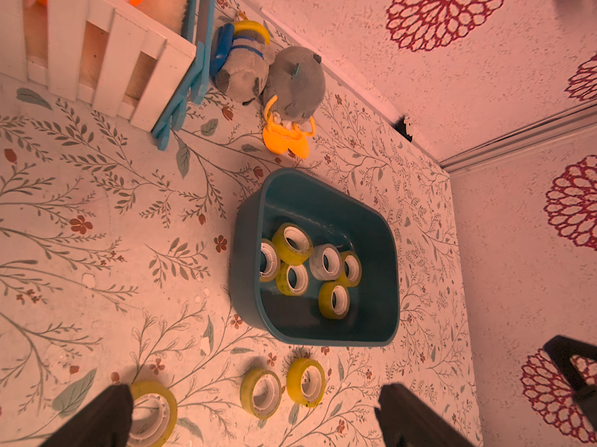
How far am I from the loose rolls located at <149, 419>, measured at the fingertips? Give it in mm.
184

